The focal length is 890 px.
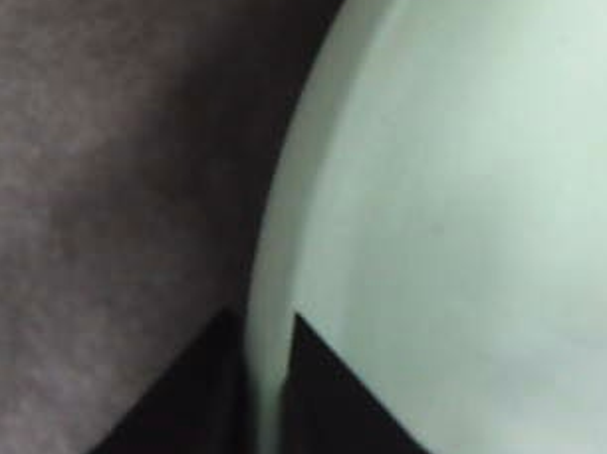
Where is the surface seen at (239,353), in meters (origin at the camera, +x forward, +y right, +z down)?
(0.106, -0.008, 0.015)

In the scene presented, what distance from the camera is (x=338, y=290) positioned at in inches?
5.75

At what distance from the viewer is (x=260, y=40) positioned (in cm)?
15.5

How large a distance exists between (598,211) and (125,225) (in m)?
0.09

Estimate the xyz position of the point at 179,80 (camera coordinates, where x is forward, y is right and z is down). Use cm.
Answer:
(15.1, -2.1, -2.5)

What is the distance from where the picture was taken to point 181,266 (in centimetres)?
15.8

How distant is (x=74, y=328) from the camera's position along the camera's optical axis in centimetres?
15.3

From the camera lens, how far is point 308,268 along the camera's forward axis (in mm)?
141

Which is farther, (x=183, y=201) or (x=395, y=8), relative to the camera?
(x=183, y=201)

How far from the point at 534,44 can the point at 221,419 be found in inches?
3.72

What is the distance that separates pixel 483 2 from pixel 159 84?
5.6cm

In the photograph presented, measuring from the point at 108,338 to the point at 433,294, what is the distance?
5.6cm

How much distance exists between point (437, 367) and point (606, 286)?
4.1 centimetres

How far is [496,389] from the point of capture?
0.562ft

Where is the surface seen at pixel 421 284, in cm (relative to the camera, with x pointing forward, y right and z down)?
(15.7, 2.0, 1.0)

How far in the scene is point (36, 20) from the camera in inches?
5.56

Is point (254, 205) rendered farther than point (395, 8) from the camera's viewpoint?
Yes

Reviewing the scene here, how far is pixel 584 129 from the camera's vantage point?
168 mm

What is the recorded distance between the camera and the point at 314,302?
14.4cm

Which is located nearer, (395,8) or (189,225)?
(395,8)
